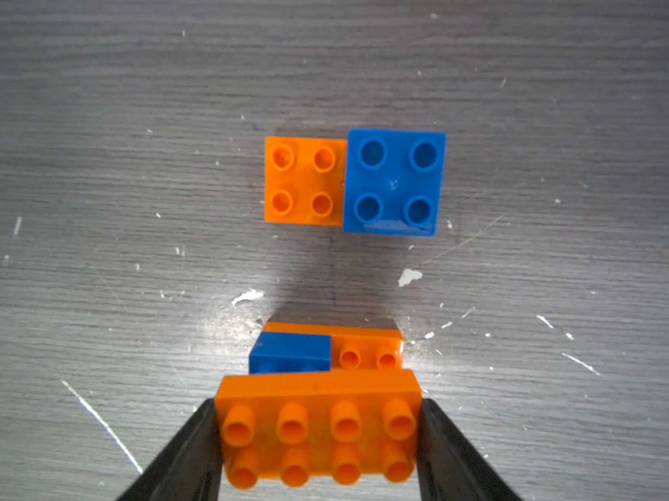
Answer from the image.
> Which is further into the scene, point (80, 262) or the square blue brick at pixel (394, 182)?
point (80, 262)
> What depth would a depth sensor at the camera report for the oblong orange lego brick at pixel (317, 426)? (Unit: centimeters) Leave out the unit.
8.3
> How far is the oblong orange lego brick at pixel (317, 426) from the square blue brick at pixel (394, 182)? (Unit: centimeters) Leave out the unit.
7.4
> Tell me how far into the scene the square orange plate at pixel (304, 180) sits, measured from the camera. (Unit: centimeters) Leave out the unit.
11.0
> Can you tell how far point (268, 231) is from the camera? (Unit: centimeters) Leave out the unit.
12.5
